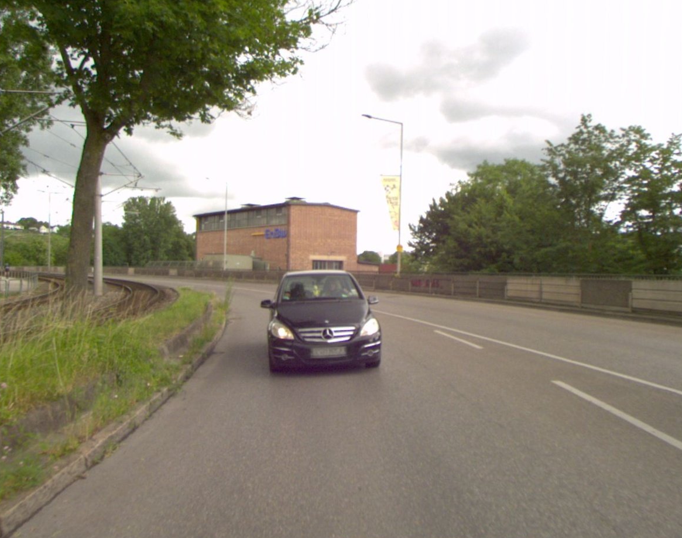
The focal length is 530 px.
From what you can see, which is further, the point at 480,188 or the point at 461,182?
the point at 461,182

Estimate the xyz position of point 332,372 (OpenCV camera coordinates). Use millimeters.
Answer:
(-129, 1683, 8618)

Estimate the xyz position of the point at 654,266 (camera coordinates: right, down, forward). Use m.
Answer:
(13.61, -0.11, 23.06)

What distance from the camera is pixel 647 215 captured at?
27144 millimetres

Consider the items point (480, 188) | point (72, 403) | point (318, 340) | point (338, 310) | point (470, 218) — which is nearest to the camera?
point (72, 403)

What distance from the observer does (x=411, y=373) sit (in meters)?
8.39

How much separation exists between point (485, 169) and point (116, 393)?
4529cm

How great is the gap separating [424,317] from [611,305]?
5.39 meters

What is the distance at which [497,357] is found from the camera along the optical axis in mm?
9573

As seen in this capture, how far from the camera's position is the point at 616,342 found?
11.0 m

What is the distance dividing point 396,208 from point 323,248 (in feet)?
105

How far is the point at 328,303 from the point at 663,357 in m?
5.97

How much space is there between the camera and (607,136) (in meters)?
25.8

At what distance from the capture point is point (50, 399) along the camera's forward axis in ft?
17.1

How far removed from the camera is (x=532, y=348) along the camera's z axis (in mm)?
10356

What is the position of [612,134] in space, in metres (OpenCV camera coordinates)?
(12.90, -6.39, 25.36)

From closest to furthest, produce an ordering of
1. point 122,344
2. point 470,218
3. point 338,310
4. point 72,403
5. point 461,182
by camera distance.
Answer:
1. point 72,403
2. point 122,344
3. point 338,310
4. point 470,218
5. point 461,182

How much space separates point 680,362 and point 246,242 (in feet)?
206

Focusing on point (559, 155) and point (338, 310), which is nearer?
point (338, 310)

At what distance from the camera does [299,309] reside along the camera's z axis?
27.9 ft

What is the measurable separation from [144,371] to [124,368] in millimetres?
712

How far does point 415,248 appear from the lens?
4255 centimetres

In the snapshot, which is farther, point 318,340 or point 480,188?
point 480,188
